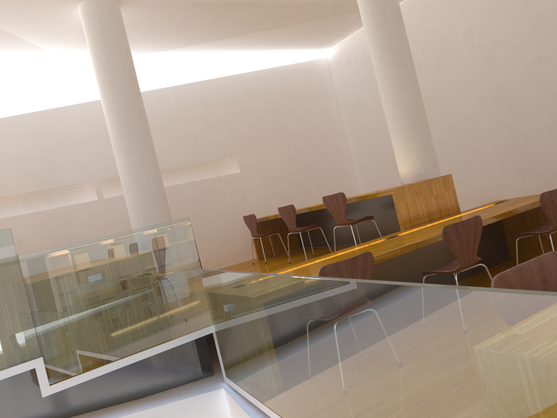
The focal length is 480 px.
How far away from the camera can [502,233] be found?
4856 mm

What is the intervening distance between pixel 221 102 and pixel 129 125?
9.28 ft

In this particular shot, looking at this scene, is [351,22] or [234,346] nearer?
[234,346]

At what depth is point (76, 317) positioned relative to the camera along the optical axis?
2.92 m

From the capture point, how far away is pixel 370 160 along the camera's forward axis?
833 centimetres

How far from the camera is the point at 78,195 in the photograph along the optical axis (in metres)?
6.70

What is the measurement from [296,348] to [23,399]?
6.20 feet

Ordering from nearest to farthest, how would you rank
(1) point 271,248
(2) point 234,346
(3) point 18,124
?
(2) point 234,346 → (3) point 18,124 → (1) point 271,248

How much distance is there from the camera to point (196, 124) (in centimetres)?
741

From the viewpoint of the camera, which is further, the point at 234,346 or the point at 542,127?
the point at 542,127

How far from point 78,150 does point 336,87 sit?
179 inches

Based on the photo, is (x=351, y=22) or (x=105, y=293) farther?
(x=351, y=22)

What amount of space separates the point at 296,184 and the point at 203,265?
6.90 ft

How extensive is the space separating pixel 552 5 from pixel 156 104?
17.1 ft

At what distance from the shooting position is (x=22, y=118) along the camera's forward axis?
20.6 feet

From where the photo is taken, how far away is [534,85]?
18.4ft

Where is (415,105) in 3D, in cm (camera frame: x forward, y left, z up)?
(516, -147, 111)

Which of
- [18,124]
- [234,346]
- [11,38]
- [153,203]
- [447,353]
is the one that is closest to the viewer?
[447,353]

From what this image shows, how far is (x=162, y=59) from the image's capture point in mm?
7150

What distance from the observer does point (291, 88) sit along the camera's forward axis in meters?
8.30

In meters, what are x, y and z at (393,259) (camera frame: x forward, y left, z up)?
(4.16, -0.99, -0.44)

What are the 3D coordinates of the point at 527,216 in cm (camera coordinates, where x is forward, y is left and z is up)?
(462, -238, -7)

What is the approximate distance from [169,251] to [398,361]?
215cm
